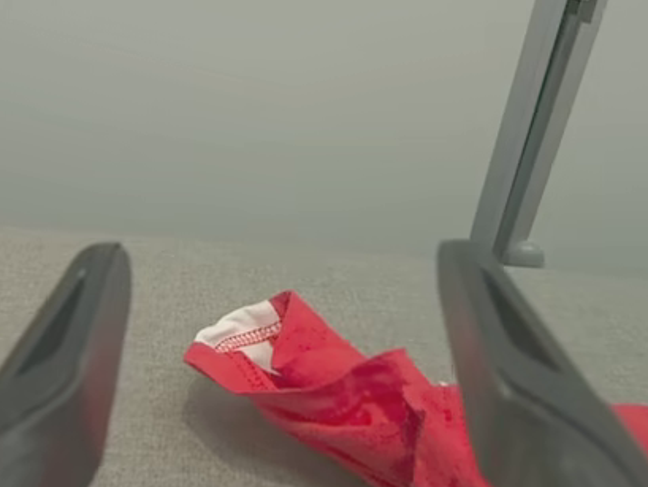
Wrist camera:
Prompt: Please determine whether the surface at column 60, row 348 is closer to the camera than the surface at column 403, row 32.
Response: yes

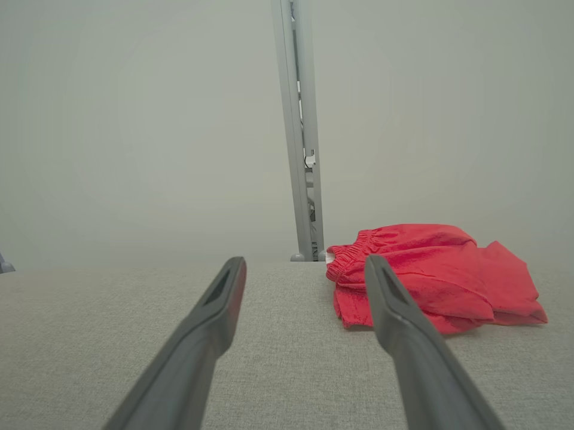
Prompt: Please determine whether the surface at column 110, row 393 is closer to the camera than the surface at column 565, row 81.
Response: yes

